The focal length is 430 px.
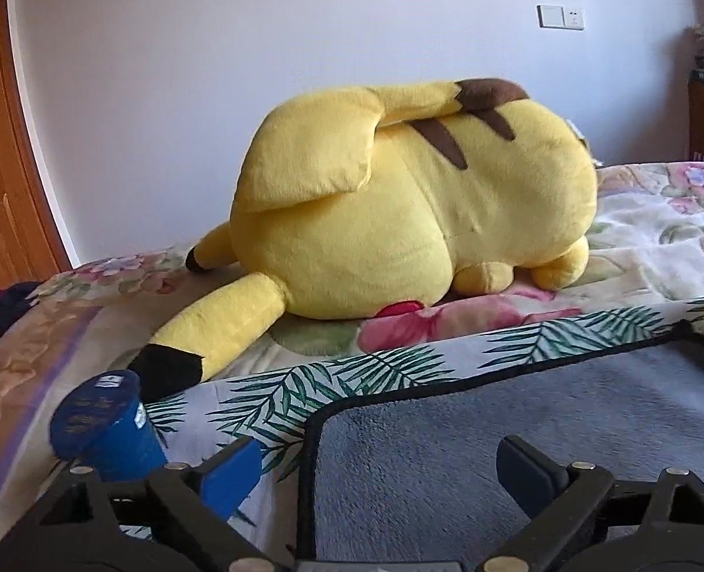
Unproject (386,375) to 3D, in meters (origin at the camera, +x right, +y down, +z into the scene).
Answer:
(0.023, 0.060, 0.283)

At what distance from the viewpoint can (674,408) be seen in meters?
0.189

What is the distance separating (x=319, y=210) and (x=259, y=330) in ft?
0.354

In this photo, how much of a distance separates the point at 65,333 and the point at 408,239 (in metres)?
0.404

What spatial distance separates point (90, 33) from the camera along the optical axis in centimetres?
105.8

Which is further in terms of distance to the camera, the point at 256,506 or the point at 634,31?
the point at 634,31

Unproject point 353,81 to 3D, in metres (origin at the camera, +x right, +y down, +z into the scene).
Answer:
(-0.005, -0.620, 1.202)

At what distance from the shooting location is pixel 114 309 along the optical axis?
18.93 inches

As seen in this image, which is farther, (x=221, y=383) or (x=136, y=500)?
(x=221, y=383)

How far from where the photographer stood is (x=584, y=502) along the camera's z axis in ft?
0.234

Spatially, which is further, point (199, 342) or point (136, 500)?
point (199, 342)

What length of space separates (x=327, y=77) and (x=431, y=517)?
4.153 ft

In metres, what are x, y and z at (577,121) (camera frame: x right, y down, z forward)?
(0.735, -0.576, 1.229)

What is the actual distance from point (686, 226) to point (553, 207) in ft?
0.966

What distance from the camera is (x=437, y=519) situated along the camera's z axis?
168mm

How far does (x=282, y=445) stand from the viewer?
23.9cm

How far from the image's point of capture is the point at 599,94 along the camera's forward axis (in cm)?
117.7

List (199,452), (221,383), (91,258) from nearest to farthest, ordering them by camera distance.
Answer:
(199,452) → (221,383) → (91,258)

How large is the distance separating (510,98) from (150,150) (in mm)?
1235

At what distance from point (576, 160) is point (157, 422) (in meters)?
0.417

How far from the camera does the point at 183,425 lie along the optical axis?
0.266 meters

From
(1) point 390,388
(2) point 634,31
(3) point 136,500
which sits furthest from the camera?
(2) point 634,31

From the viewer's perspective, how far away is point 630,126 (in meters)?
1.215
